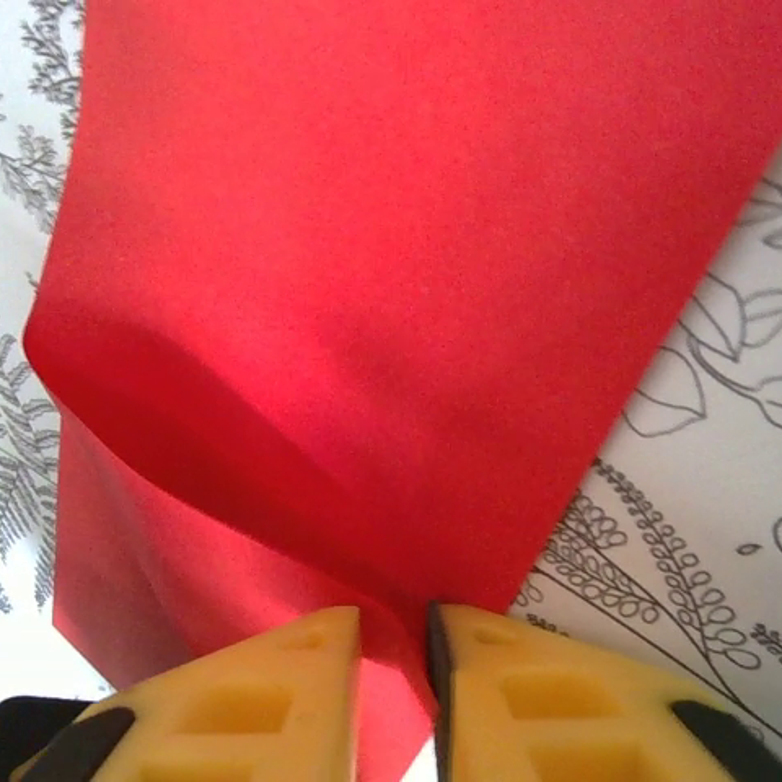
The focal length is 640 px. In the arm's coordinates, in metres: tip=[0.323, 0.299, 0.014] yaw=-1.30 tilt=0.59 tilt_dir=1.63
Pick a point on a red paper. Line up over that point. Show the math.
Red paper: pixel (380, 251)
Where the gripper would land: (398, 632)
Error right in the picture ~ -0.002 m
Error up in the picture ~ 0.054 m
Picture right, in the arm's axes = (cos(yaw), sin(yaw)) = (cos(-1.30), sin(-1.30)) = (0.267, -0.964)
Picture up, in the arm's axes = (-sin(yaw), cos(yaw)) = (0.964, 0.267)
Move = error right * picture right + error up * picture up = -0.002 * (0.267, -0.964) + 0.054 * (0.964, 0.267) = (0.052, 0.016) m
New position = tip + move = (0.323, 0.299) + (0.052, 0.016) = (0.375, 0.315) m
Distance to move = sqrt(0.052**2 + 0.016**2) = 0.054 m
Lined up to begin with (within 0.02 m)? 0.054 >= 0.02, so no
